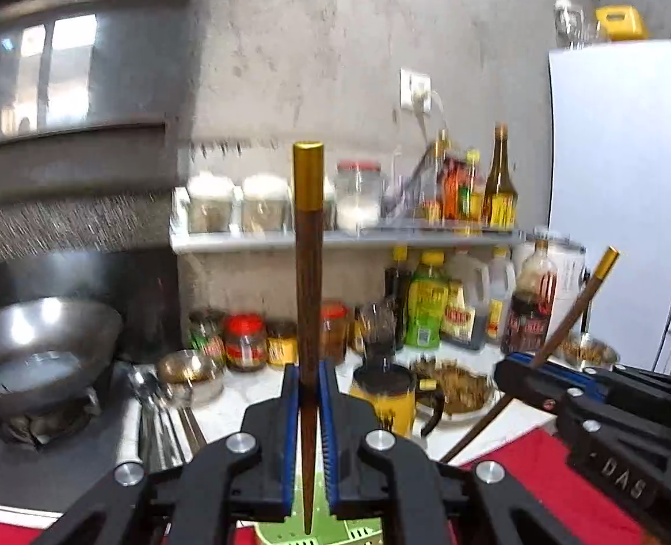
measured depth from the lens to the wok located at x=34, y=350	47.3 cm
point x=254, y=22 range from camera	58.1 cm
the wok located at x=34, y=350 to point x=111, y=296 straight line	19.8 cm
